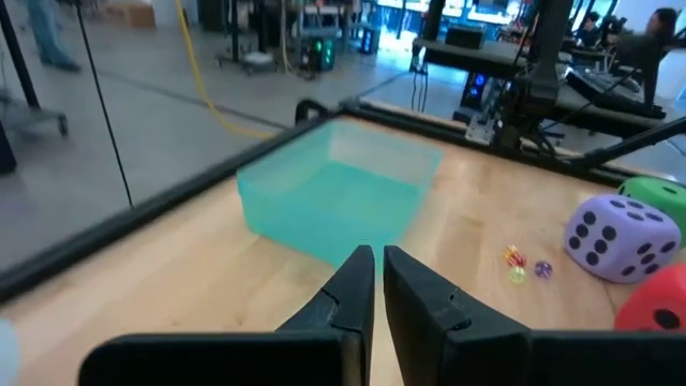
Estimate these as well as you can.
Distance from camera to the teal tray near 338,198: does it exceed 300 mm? Yes.
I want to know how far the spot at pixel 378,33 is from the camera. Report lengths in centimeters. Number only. 532.5
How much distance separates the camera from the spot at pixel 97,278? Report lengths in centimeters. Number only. 30.7
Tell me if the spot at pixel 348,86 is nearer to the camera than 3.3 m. No.
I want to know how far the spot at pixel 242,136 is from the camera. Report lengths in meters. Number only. 2.664
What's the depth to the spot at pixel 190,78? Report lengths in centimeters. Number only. 381.2
